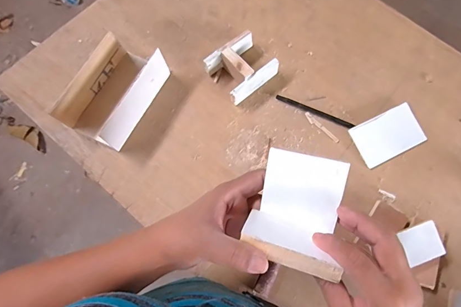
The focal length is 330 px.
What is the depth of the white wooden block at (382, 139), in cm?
49.8
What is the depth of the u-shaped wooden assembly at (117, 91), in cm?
47.8
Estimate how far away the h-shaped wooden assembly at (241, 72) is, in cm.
50.5
